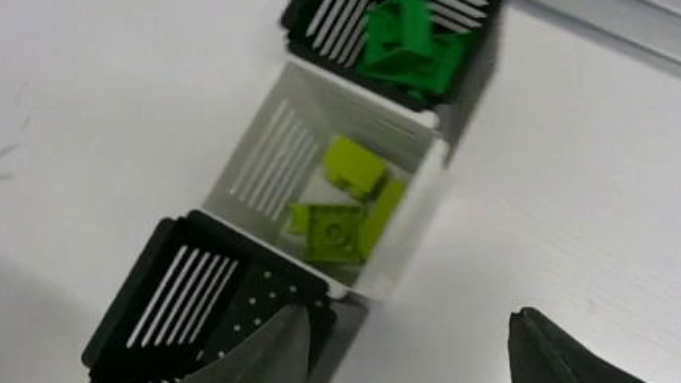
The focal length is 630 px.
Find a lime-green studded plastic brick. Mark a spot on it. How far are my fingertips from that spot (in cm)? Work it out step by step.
Where the fingertips would meet: pixel (407, 319), depth ≈ 14.9 cm
Lime-green studded plastic brick: pixel (353, 169), depth ≈ 33.4 cm
Forward = object depth − fingertip depth = 33.4 − 14.9 = 18.5 cm
Right of the fingertips ≈ -3.3 cm
Down from the fingertips ≈ -5.3 cm
Straight-line distance = √(forward² + right² + down²) = √(18.5² + (-3.3)² + (-5.3)²) = 19.5 cm
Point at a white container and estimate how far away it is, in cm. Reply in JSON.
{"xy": [272, 172], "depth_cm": 30.9}
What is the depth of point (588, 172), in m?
0.36
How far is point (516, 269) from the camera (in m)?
0.35
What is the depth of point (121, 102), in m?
0.38
